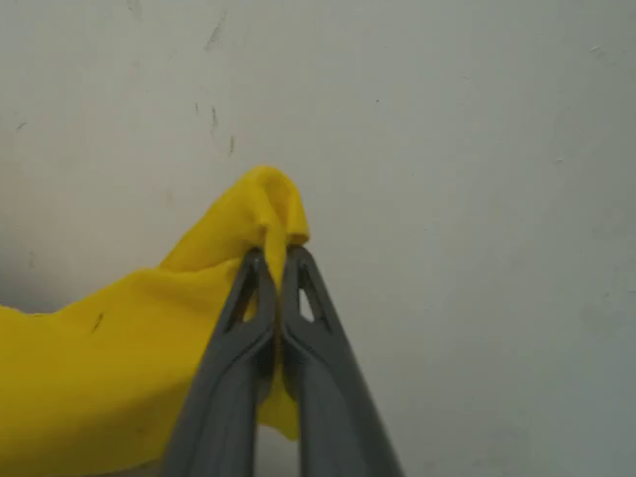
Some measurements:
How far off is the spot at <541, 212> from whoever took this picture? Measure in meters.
0.288 m

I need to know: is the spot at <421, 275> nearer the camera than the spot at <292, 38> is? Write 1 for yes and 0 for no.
0

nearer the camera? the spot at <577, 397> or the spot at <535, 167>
the spot at <535, 167>

